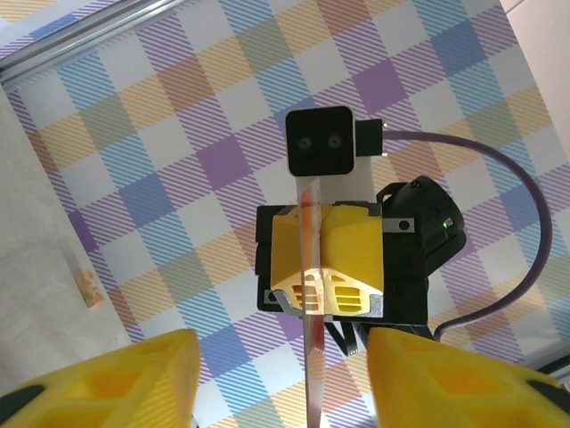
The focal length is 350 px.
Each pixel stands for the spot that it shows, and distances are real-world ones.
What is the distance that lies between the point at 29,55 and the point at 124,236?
390 mm

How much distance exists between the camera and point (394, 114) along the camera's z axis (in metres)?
0.725

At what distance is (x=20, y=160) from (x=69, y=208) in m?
0.154

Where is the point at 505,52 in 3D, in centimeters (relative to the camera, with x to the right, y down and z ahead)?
(47.4, -34.2, 72.7)

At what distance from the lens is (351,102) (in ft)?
2.367

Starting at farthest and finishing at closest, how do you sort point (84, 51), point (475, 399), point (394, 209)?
1. point (84, 51)
2. point (394, 209)
3. point (475, 399)

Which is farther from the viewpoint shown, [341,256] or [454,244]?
[454,244]

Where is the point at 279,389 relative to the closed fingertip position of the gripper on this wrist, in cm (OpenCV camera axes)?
(-0.2, 33.5, 64.9)

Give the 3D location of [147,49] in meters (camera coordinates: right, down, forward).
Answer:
(-0.268, -0.335, 0.701)

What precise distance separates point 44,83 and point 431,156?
2.651 feet

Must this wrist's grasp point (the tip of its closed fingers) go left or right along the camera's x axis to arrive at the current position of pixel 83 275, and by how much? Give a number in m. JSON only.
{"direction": "left", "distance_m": 0.326}

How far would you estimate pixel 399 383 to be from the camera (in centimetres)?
7.1

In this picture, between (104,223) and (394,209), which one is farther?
(104,223)

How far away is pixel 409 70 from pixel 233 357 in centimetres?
70.1

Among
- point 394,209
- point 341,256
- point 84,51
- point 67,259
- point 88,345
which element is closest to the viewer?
point 341,256

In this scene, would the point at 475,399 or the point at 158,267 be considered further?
the point at 158,267

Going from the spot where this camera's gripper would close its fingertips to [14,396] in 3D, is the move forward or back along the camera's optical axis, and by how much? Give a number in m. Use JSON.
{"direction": "back", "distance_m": 0.032}

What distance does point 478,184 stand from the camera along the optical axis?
2.424 feet

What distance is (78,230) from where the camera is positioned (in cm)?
71.2

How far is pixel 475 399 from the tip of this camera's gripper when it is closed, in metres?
0.047

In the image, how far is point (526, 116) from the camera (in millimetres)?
735

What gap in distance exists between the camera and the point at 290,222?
0.148m

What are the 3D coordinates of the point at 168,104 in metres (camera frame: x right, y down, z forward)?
(-0.226, -0.224, 0.708)

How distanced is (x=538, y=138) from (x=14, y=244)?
0.977 meters

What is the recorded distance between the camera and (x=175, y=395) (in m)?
0.074

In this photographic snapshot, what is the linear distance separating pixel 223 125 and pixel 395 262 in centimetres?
58.2

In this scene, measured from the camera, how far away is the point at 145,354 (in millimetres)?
75
